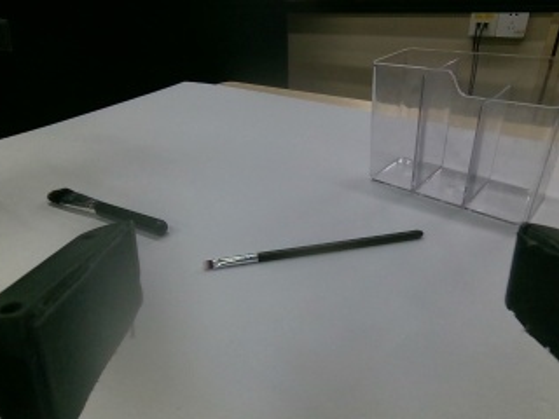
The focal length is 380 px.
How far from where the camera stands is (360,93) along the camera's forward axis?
1648 mm

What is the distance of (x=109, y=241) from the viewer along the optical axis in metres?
0.08

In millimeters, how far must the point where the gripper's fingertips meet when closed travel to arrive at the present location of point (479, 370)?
123

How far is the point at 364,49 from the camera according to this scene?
1542mm

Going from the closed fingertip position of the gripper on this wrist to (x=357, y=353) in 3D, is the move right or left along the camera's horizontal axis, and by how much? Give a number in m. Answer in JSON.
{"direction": "right", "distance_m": 0.028}

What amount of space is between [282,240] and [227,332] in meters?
0.09

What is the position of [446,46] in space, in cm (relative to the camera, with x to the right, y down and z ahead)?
(60.1, -58.9, 134.4)

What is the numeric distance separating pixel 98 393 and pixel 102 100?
2.819ft

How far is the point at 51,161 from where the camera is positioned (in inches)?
17.45

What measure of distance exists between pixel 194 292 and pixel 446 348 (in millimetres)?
146

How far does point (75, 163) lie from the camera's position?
0.43 metres

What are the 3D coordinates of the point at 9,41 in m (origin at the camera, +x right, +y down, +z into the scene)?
(-0.219, -0.137, 0.311)

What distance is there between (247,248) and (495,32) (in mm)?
1350

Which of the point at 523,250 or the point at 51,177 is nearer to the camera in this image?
the point at 523,250

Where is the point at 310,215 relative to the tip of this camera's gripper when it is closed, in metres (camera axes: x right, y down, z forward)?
(0.013, -0.001, 0.184)

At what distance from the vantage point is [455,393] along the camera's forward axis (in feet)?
0.55

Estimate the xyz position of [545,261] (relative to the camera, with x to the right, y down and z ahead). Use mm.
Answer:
(52, 10, 72)

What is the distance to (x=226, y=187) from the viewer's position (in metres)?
0.35

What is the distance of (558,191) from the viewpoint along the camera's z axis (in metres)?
0.29

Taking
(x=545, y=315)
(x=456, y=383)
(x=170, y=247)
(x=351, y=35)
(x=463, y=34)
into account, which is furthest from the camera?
(x=351, y=35)

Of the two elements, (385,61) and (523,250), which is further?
(385,61)

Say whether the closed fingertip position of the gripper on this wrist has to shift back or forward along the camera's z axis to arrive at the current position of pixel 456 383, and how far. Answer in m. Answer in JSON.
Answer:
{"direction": "forward", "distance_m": 0.058}

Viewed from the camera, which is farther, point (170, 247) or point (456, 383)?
point (170, 247)

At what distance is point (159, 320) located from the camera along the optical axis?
0.22 metres

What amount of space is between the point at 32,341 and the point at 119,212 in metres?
0.27

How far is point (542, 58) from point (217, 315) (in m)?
0.27

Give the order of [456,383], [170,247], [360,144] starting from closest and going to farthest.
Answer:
1. [456,383]
2. [170,247]
3. [360,144]
